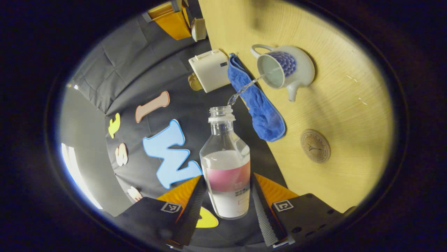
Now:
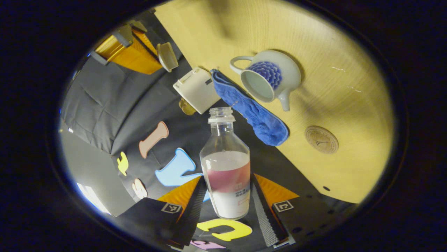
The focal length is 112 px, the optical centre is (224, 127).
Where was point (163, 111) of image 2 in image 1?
[170, 82]
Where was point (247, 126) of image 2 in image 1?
[247, 116]
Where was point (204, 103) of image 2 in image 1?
[213, 83]
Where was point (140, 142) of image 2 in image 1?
[138, 107]
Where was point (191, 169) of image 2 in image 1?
[179, 143]
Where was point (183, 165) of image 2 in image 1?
[172, 137]
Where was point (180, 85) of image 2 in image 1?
[195, 60]
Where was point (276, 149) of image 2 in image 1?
[266, 146]
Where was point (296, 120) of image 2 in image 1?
[296, 120]
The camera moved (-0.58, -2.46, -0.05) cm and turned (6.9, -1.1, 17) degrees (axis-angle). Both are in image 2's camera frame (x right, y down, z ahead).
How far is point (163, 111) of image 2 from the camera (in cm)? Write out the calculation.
Same point in image 1: (170, 82)
Lens distortion: too large to triangulate
Estimated depth: about 70.1 cm
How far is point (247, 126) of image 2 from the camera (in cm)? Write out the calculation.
Same point in image 1: (247, 116)
Lens distortion: small
With the camera's turn undone = (247, 116) rotated by (-6.9, 1.1, -17) degrees = (247, 123)
Disparity in y = 123 - 126 = -3 px, too small to triangulate
Estimated depth: about 56.8 cm
